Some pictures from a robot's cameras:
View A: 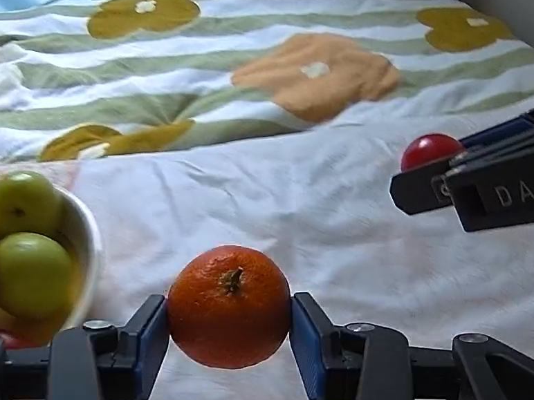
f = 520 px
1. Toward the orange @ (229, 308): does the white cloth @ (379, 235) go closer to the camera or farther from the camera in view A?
closer
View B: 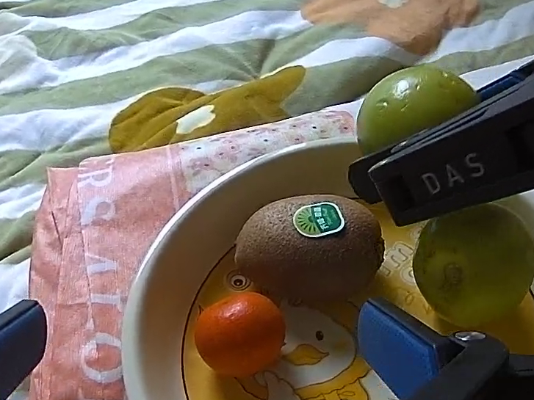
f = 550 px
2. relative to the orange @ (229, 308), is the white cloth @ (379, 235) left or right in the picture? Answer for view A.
right
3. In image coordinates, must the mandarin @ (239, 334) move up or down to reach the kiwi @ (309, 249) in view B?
up
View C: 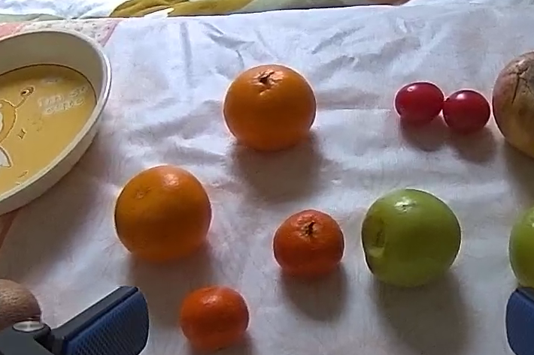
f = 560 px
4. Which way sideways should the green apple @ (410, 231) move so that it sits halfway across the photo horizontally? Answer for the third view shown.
left
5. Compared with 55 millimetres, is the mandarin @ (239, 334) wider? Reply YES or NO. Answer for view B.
NO
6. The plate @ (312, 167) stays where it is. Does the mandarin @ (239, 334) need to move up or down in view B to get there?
up
